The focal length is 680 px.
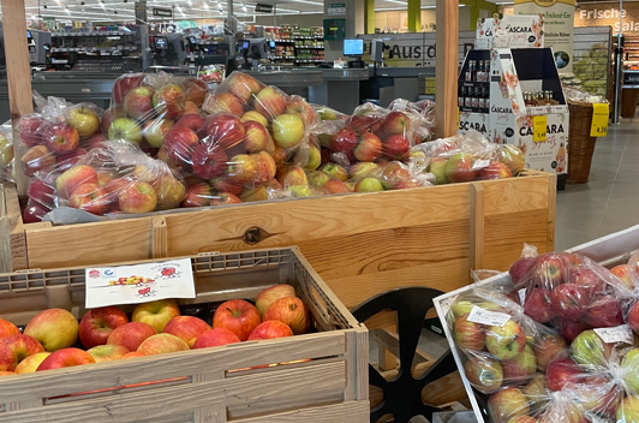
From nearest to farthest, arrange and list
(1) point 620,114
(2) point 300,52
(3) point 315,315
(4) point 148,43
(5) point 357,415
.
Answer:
(5) point 357,415 → (3) point 315,315 → (4) point 148,43 → (1) point 620,114 → (2) point 300,52

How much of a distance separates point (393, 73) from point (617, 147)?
11.5 feet

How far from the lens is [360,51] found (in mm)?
10738

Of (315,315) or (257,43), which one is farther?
(257,43)

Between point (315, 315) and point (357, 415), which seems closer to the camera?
point (357, 415)

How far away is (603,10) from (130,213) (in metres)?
25.8

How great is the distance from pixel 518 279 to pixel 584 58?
27.6ft

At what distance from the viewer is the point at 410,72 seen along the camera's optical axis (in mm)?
10412

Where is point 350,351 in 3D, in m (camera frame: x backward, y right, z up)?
(-1.13, 0.05, -0.23)

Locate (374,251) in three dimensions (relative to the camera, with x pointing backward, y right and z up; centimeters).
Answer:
(-178, 14, -11)

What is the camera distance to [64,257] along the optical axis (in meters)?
1.48

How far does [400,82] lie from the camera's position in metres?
10.5

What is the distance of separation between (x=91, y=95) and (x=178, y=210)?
5.05m

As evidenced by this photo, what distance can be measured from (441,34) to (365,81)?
28.6 ft

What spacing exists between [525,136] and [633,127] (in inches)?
303

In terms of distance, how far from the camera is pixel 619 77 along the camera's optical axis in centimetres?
1290

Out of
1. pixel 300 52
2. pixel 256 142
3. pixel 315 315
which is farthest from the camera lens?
pixel 300 52

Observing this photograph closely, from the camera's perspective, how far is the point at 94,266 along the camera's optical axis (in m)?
1.43

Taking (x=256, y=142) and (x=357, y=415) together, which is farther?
(x=256, y=142)

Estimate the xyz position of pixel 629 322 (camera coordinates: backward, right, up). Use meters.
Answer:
(-1.31, 0.61, -0.22)

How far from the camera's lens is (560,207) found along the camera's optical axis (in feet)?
18.1

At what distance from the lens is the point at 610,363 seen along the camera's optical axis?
125cm

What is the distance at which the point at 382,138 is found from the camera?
7.12ft
